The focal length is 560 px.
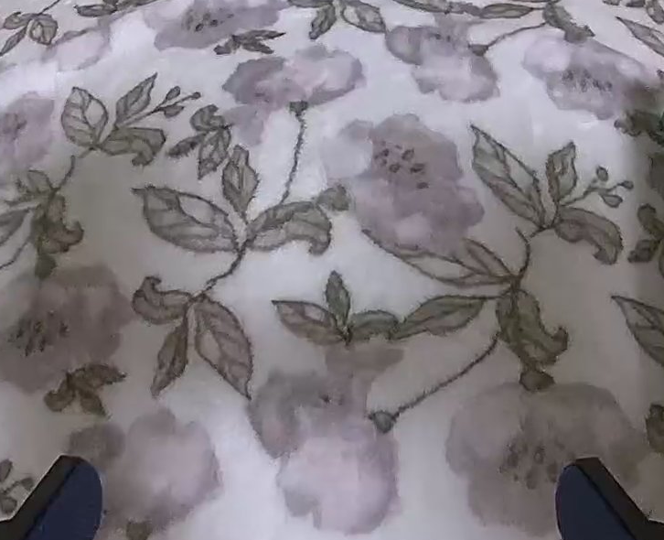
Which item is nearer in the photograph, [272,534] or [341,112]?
[272,534]

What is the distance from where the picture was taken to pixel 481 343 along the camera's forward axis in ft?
0.68

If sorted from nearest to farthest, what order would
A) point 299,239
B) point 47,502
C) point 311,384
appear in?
point 47,502, point 311,384, point 299,239

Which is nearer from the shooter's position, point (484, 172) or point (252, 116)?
point (484, 172)

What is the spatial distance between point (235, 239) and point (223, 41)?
0.422 ft

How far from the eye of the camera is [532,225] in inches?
9.01

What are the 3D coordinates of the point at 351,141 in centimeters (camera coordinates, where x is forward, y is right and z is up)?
(25.2, 0.9, 5.9)

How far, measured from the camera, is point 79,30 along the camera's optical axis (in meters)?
0.31

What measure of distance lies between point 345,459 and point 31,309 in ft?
0.49

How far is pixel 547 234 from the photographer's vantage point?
8.92 inches

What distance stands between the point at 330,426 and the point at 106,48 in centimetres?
24.0

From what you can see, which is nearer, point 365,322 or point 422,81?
point 365,322

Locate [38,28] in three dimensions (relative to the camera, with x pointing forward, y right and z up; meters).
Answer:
(0.313, -0.193, 0.163)

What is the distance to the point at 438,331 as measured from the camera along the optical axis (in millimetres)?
210

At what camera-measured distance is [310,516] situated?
0.596 ft

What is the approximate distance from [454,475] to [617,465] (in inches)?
2.56

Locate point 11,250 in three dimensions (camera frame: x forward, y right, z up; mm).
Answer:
(236, -152, 11)

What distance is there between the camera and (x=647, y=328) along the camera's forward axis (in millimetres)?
206

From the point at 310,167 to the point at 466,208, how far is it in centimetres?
7.1

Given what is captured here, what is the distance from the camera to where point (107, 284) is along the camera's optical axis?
0.739 feet

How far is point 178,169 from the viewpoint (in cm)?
25.0

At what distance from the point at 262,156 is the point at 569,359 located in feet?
0.52

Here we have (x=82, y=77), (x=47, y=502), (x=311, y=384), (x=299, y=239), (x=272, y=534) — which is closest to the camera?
(x=47, y=502)
